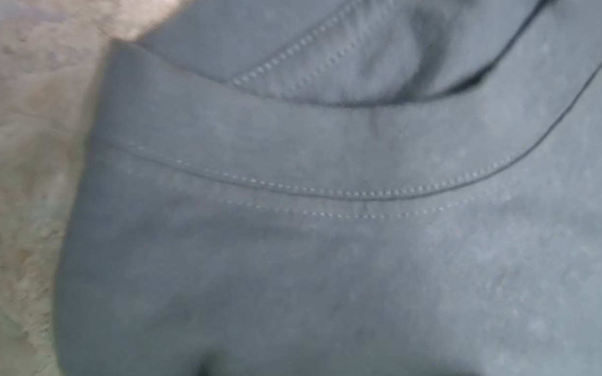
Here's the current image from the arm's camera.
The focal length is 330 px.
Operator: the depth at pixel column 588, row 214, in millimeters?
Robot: 85 mm
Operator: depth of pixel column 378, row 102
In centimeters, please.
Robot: 8.4 cm
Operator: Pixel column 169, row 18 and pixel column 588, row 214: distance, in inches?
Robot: 5.1 in
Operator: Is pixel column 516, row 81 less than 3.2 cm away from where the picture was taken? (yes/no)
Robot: No
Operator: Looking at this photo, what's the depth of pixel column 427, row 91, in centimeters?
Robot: 8.2 cm
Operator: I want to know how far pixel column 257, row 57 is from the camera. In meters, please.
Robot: 0.089 m
